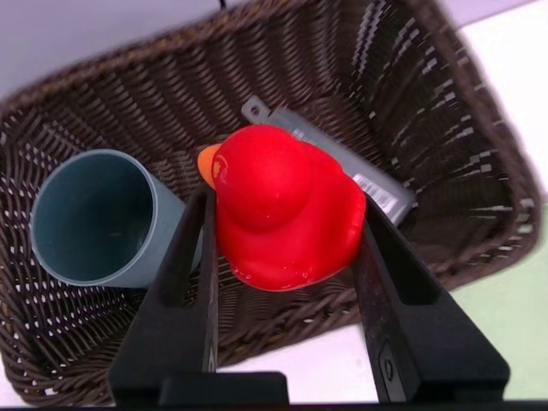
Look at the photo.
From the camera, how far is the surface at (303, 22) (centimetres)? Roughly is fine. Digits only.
24
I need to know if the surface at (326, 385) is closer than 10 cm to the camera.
No.
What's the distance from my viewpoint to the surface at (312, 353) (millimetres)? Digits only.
268
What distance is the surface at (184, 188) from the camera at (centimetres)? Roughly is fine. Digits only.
30
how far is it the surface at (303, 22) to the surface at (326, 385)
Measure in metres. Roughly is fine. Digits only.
0.25
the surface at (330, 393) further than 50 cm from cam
No.
